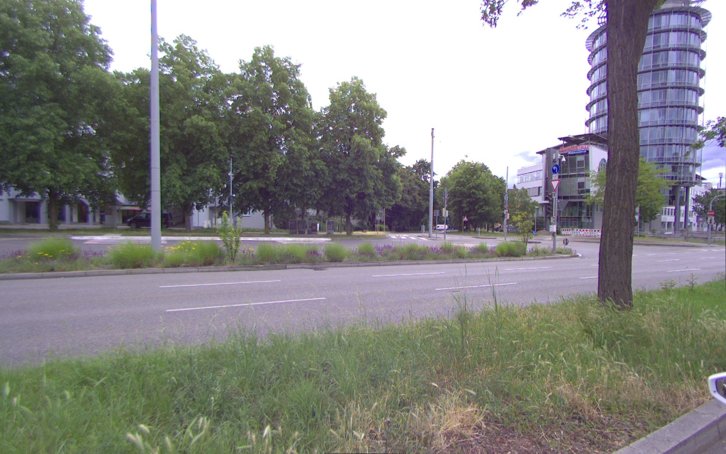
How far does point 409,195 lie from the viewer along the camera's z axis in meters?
68.1

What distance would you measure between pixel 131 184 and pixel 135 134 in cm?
756

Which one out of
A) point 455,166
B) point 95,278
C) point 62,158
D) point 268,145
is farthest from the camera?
point 455,166

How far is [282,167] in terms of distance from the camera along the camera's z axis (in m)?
30.5

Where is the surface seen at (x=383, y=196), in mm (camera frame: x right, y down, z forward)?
(1773, -3277, 37697)

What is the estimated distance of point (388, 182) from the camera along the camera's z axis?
3679 centimetres

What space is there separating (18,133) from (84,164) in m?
3.44

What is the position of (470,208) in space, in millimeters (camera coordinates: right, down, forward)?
(17326, -3306, 61260)

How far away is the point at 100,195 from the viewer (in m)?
28.2

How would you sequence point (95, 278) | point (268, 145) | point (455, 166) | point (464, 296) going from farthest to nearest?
point (455, 166) > point (268, 145) > point (95, 278) > point (464, 296)

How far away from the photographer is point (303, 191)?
32.4 meters

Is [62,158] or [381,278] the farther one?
[62,158]

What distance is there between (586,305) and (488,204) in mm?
55983

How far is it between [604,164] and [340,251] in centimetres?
1106

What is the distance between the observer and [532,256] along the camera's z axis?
20.2m

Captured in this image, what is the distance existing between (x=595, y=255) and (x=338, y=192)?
3042 centimetres

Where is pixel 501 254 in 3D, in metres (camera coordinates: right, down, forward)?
(7.12, 1.26, 19.58)

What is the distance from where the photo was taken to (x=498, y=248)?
2035 centimetres

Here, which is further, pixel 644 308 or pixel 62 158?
pixel 62 158

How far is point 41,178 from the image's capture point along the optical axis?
880 inches

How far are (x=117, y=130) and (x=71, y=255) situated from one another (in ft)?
59.8

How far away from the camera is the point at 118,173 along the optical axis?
28.0 meters

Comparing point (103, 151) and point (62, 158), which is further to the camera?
point (103, 151)
